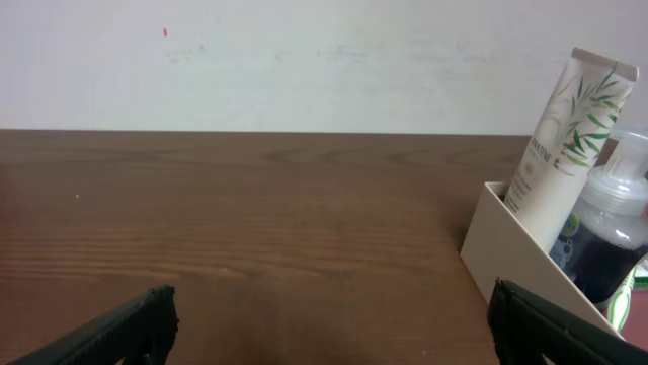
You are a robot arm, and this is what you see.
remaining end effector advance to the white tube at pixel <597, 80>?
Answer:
About 14.8 cm
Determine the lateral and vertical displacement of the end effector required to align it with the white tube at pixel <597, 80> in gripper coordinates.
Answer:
Right by 17.6 cm, up by 3.9 cm
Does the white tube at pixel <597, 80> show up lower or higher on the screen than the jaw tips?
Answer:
Higher
